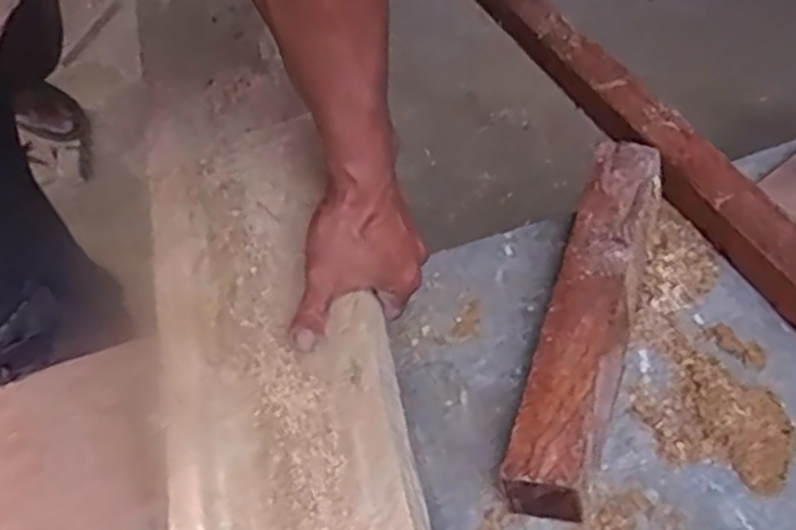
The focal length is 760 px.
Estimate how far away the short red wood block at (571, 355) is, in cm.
60.0
